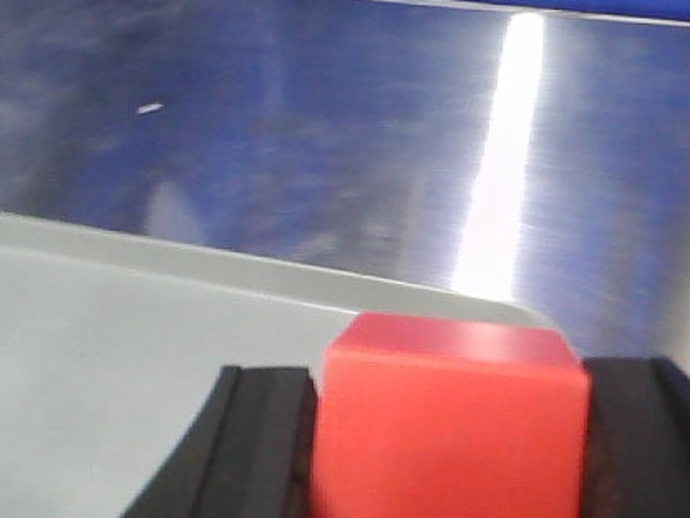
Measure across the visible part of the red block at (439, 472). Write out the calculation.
Physical span ≈ 3.2 cm
Edge pixels: (314, 461), (578, 486)
Span in pixels = √((578 − 314)² + (486 − 461)²) = 265 px
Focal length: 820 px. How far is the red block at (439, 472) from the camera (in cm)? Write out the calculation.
Distance from the camera = focal length × physical span ÷ span in pixels = 820 × 3.2 ÷ 265 = 9.9 cm
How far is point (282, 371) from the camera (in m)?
0.112
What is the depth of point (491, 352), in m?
0.102
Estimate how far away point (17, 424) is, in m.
0.363
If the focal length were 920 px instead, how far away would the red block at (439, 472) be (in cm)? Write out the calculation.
Distance from the camera = focal length × physical span ÷ span in pixels = 920 × 3.2 ÷ 265 = 11.1 cm
